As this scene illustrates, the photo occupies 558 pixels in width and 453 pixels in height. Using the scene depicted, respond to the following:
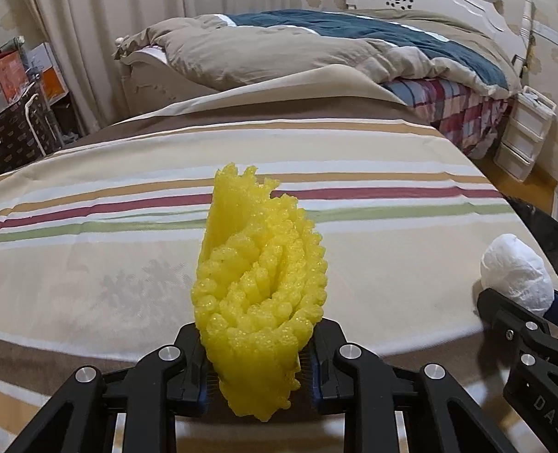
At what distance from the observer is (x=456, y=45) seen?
99.7cm

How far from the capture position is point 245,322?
0.069 meters

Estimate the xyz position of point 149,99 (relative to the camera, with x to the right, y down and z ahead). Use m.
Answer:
(-0.573, -0.577, 1.079)

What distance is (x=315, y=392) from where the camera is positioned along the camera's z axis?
0.214 feet

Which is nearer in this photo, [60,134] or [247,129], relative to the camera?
[247,129]

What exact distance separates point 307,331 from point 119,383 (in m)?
0.056

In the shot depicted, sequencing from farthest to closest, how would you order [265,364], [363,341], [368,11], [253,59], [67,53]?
[368,11] → [67,53] → [253,59] → [363,341] → [265,364]

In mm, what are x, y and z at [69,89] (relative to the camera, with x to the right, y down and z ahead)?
(-1228, -829, 1190)

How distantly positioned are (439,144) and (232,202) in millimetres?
272

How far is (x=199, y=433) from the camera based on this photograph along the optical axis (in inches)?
3.78

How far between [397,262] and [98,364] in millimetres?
181

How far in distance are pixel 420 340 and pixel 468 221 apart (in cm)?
11.3

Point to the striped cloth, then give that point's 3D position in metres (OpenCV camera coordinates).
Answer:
(74,271), at (-0.138, 0.030, 0.153)

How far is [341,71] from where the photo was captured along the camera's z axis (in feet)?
0.945

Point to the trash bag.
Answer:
(552, 234)

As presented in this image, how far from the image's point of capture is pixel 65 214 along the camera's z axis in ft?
0.629

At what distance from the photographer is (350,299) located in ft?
0.475

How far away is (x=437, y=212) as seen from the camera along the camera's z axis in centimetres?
19.2

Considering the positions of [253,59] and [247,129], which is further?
[253,59]
